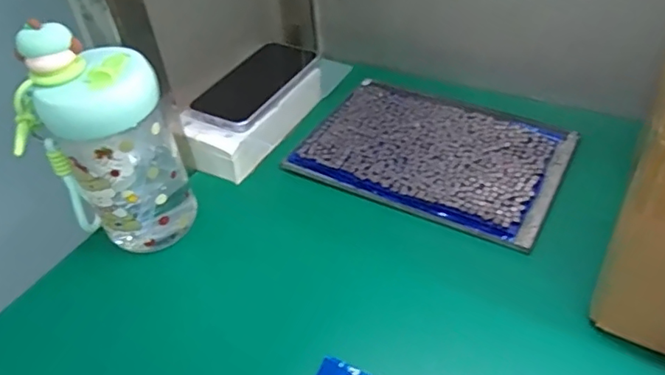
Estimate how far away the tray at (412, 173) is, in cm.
56.4
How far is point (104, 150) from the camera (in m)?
0.418
